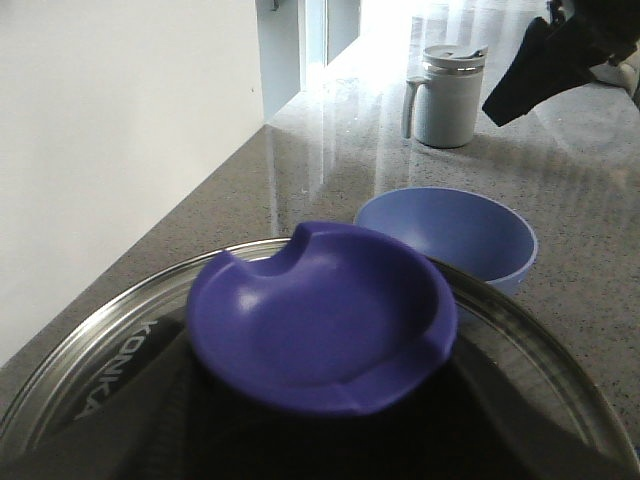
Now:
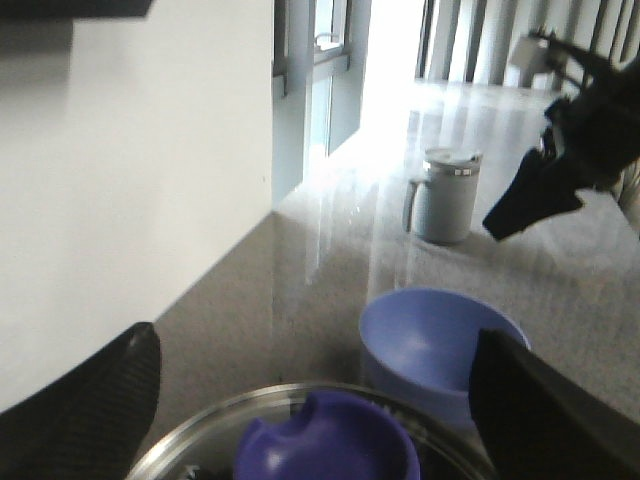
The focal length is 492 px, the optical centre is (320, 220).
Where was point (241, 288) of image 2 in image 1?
[234, 201]
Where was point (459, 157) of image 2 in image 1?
[462, 54]
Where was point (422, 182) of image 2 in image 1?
[422, 82]
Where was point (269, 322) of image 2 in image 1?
[264, 232]
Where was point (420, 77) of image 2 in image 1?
out of view
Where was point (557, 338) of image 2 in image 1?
[565, 233]
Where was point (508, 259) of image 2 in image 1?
[515, 159]
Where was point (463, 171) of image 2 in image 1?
[466, 69]
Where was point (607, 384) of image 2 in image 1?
[617, 274]
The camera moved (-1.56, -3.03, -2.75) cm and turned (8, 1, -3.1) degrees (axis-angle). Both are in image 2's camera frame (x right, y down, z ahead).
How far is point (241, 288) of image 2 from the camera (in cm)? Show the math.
Same point in image 1: (234, 201)
Lens distortion: small
Without the rotation = (234, 201) rotated by (-8, -1, 3.1) degrees = (224, 265)
Shift in y = 265 − 288 = -23 px
Pixels from centre = 265 − 220 = 45 px
Depth = (focal length × move down − pixels from centre × move ahead) / shift = (492 × (-3.03) − 45 × (-2.75)) / (-23) = (-1490.76 − (-123.75)) / (-23) = -1367.01 / (-23) = 59.4 cm
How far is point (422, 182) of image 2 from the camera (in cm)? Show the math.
Same point in image 1: (422, 82)
Lens distortion: small
Without the rotation = (422, 82) rotated by (-8, -1, 3.1) degrees = (416, 159)
Shift in y = 159 − 182 = -23 px
Pixels from centre = 159 − 220 = -61 px
Depth = (focal length × move down − pixels from centre × move ahead) / shift = (492 × (-3.03) − (-61) × (-2.75)) / (-23) = (-1490.76 − 167.75) / (-23) = -1658.51 / (-23) = 72.1 cm
